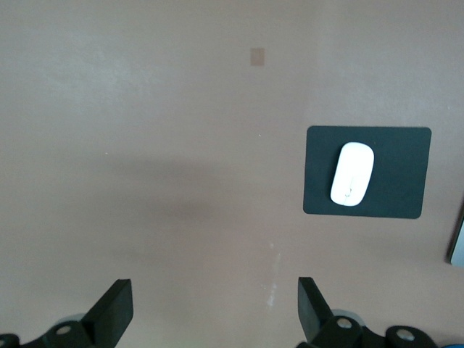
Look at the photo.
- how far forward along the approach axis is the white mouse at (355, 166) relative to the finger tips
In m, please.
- 0.323 meters
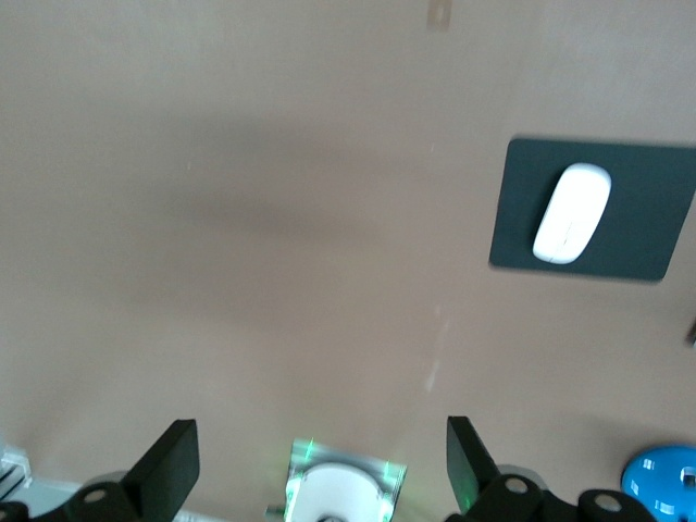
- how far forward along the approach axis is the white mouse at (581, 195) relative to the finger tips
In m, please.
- 0.312 meters
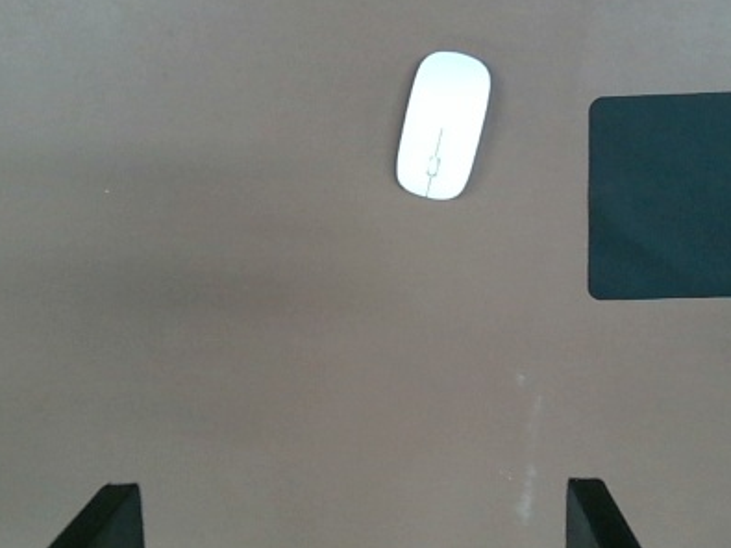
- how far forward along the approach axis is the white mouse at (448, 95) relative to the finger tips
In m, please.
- 0.395 meters
